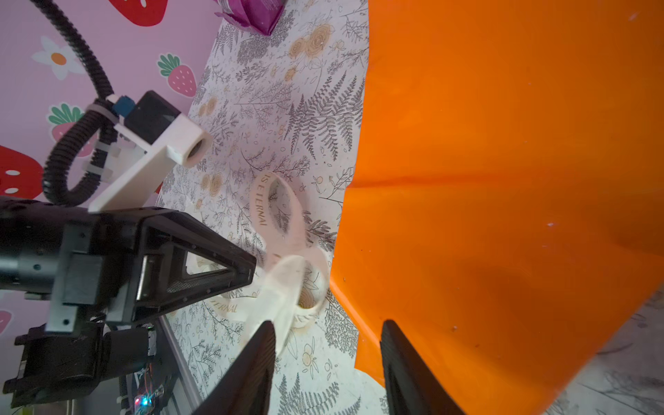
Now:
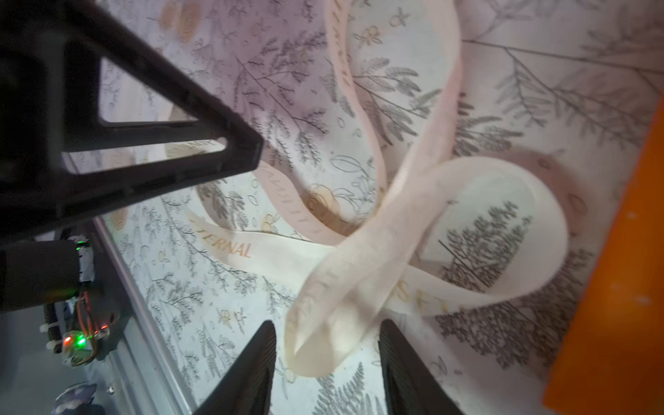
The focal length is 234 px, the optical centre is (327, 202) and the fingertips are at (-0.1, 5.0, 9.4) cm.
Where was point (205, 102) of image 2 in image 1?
[221, 255]
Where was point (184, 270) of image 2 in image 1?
[210, 336]
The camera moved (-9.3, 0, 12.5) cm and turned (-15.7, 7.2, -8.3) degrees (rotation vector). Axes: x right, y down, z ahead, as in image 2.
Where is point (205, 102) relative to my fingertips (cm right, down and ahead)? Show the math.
Match in image 1: (221, 255)
Lens distortion: small, but non-square pixels can throw off triangulation
Depth by eye ≈ 8.0 cm
Right of the camera ≈ -4.2 cm
Down from the camera ≈ -3.2 cm
From the fingertips = (right, down, depth) - fingertips = (-4.2, -3.2, 8.0) - (-0.1, 5.0, 9.4) = (-4.1, -8.2, -1.4) cm
Between the fingers? no
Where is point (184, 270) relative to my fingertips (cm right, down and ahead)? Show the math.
Match in image 1: (210, 336)
Lens distortion: small, but non-square pixels can throw off triangulation
Depth by eye ≈ 20.1 cm
Right of the camera ≈ -12.4 cm
Down from the camera ≈ 5.6 cm
From the fingertips = (right, down, depth) - fingertips = (-12.4, 5.6, 20.1) - (-0.1, 5.0, 9.4) = (-12.3, 0.6, 10.7) cm
Between the fingers? no
